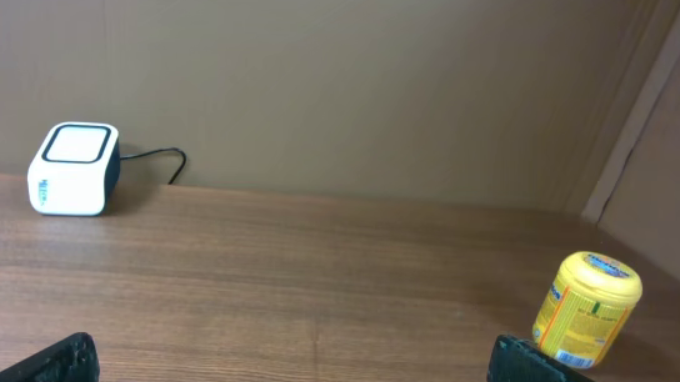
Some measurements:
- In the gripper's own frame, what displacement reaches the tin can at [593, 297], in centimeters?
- 23.6 centimeters to the right; 12.8 centimeters down; 18.9 centimeters forward
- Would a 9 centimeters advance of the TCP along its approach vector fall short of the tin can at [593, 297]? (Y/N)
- Y
